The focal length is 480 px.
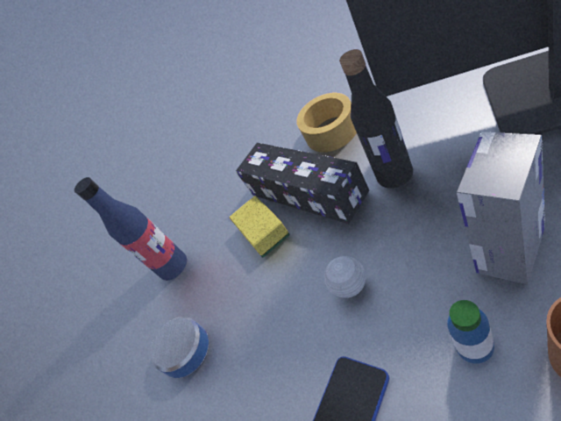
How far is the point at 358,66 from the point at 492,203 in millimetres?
241

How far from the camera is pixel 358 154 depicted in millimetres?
826

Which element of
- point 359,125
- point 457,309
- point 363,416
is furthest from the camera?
point 359,125

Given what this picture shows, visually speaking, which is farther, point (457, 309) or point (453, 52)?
point (453, 52)

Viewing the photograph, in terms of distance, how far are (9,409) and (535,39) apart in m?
1.010

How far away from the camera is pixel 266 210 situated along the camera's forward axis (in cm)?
78.4

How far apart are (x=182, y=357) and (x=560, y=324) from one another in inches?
18.85

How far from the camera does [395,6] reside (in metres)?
0.641

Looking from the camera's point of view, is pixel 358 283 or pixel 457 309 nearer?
pixel 457 309

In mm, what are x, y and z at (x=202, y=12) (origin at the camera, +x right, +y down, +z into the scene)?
(-240, -613, 1479)

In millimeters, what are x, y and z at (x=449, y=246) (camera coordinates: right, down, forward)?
(229, 49, 649)

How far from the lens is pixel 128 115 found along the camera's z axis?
1.275 m

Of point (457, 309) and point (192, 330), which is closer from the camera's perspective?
point (457, 309)

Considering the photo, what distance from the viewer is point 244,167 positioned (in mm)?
821

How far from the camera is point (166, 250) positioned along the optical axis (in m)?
0.798

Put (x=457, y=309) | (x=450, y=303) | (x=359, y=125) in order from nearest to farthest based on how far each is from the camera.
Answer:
1. (x=457, y=309)
2. (x=450, y=303)
3. (x=359, y=125)

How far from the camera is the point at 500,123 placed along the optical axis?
726 millimetres

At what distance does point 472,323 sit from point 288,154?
41.2 centimetres

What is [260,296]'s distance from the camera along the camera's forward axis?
731 millimetres

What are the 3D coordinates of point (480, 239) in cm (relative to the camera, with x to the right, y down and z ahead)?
(22.8, 3.3, 54.4)

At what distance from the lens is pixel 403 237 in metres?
0.689

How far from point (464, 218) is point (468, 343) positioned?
0.133 metres

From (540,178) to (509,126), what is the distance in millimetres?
216
